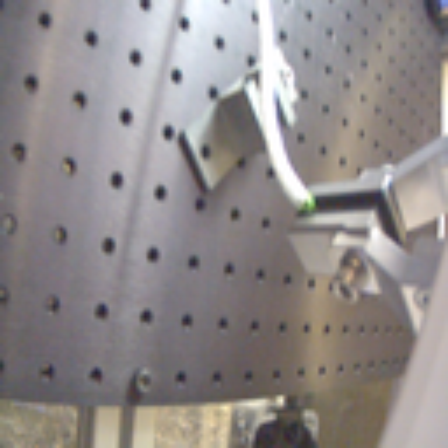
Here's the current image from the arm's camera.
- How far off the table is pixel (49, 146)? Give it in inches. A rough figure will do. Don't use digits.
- Zero inches
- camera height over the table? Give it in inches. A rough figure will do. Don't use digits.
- Seven inches
